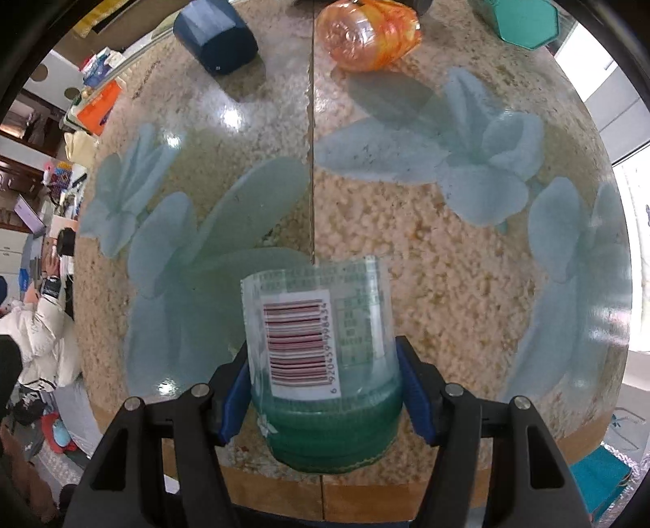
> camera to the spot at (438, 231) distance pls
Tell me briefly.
It's 0.136 meters away.
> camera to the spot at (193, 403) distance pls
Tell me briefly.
It's 0.065 meters away.
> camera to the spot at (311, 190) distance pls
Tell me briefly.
It's 0.148 meters away.
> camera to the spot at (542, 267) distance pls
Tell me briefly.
It's 0.123 meters away.
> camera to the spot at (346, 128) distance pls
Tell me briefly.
It's 0.147 meters away.
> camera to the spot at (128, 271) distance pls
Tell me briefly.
It's 0.170 meters away.
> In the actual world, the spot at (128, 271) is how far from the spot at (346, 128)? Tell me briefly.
I get 0.214 meters.
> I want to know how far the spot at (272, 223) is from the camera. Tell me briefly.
Maybe 0.150 meters.
